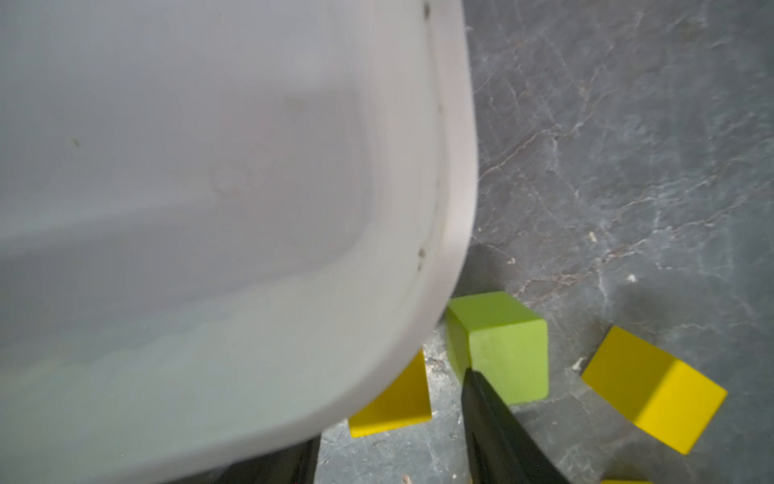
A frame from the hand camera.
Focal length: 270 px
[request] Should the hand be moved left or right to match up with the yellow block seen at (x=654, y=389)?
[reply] That's right.
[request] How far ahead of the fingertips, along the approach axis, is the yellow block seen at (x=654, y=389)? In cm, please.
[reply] Still 0.7 cm.
